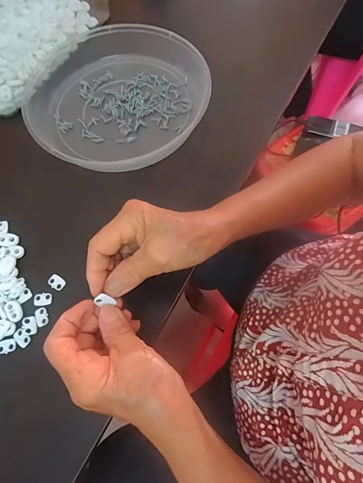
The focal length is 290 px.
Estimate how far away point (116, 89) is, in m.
0.371
